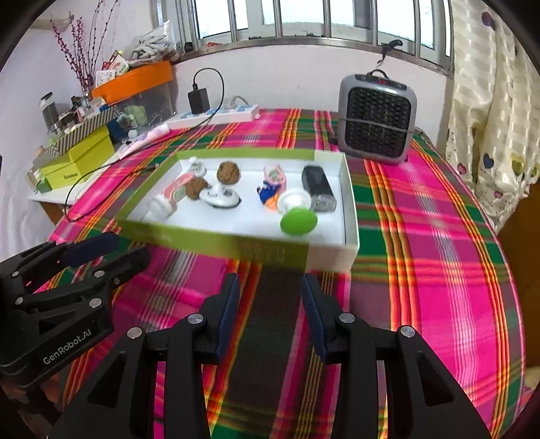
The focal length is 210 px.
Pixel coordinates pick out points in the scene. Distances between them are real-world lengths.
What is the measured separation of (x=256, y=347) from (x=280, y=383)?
0.032 m

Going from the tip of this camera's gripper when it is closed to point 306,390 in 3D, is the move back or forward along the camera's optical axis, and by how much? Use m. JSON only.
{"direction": "back", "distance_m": 0.025}

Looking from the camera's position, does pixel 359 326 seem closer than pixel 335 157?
Yes

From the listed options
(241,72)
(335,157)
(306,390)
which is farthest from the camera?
(241,72)

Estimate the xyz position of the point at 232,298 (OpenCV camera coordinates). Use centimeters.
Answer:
(-1.7, 3.5, 9.5)

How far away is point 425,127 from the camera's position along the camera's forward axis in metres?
0.473

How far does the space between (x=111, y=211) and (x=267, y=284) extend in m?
0.267

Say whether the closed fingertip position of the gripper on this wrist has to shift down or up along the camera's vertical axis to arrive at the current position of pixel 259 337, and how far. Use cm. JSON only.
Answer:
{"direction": "down", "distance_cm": 4.3}

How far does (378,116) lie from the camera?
22.9cm

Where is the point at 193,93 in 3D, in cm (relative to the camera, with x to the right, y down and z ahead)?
(-18.9, -33.3, 41.7)

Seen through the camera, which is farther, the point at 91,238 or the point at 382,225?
the point at 382,225

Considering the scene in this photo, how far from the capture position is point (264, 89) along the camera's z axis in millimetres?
538

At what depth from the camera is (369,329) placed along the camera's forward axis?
0.069 m

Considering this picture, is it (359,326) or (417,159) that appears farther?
(417,159)

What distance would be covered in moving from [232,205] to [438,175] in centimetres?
34.3

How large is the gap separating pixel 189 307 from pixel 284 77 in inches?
24.60

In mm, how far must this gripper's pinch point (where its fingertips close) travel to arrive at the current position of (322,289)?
52

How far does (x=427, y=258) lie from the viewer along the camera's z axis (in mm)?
162

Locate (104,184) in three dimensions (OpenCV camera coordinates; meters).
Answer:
(-0.333, -0.085, 0.318)

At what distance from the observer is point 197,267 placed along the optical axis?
0.179 m

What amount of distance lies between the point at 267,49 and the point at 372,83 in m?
0.424

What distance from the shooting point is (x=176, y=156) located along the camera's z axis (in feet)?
0.909

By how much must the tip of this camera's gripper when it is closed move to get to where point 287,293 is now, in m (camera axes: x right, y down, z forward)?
(0.014, 0.016, 0.028)

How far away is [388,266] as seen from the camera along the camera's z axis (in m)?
0.163

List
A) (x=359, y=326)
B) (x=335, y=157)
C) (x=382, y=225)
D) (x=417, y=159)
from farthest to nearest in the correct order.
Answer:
(x=417, y=159), (x=335, y=157), (x=382, y=225), (x=359, y=326)

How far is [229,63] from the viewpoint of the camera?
19.26 inches

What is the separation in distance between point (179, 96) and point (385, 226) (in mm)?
752
